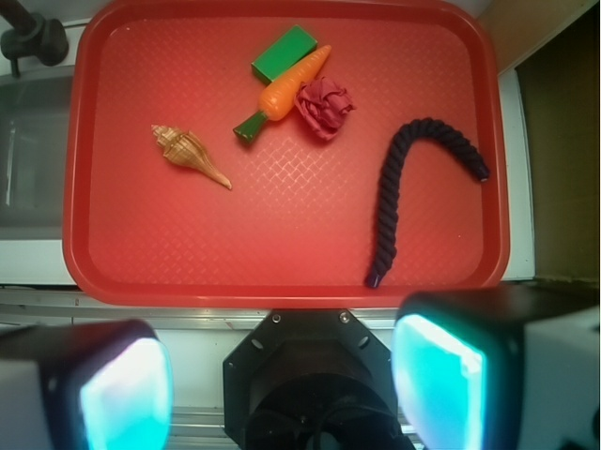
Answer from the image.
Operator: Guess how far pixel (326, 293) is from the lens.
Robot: The camera is 27.5 cm from pixel (326, 293).
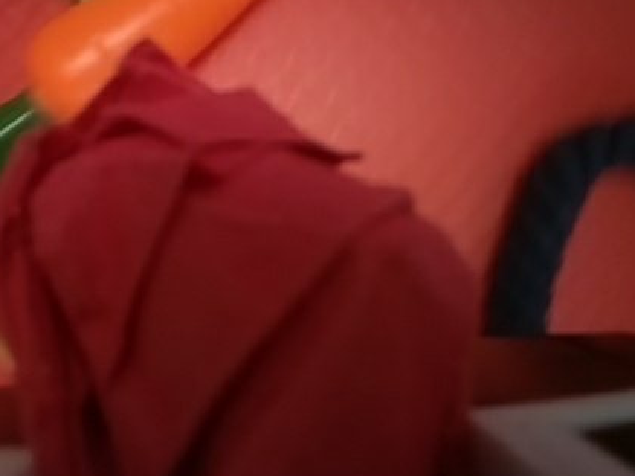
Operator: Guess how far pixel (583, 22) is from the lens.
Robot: The camera is 16.0 cm from pixel (583, 22).
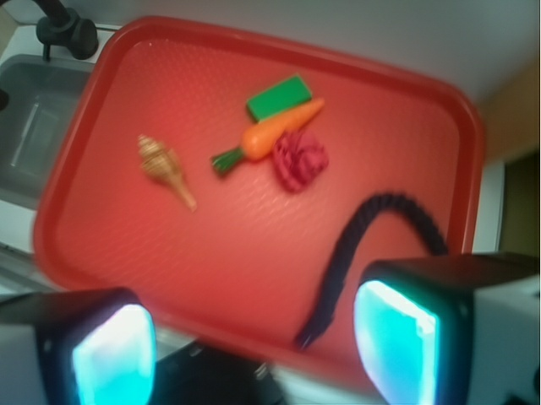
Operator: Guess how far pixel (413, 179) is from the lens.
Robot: The camera is 27.0 cm from pixel (413, 179).
